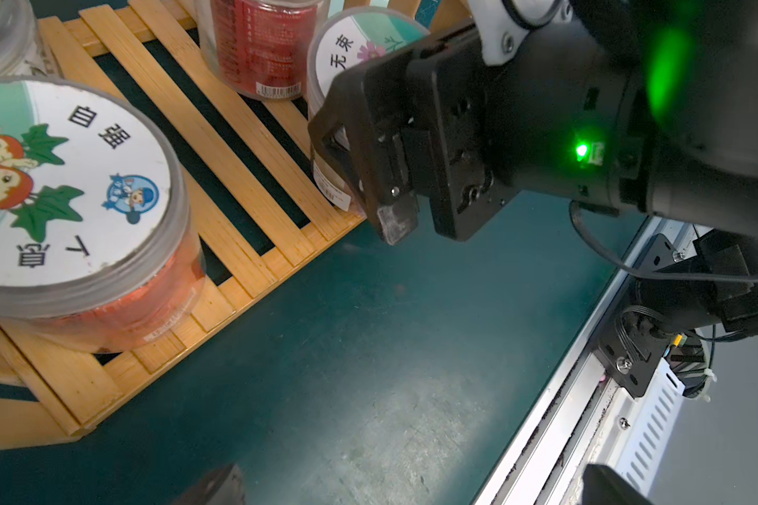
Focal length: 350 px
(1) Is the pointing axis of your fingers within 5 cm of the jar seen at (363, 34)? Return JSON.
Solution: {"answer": false}
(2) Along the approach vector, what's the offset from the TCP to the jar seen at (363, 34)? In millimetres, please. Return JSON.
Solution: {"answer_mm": 164}
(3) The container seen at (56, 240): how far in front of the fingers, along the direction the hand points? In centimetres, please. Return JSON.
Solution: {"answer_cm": 4.5}
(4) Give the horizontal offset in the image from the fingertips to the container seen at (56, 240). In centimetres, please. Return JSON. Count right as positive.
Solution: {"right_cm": -11.4}
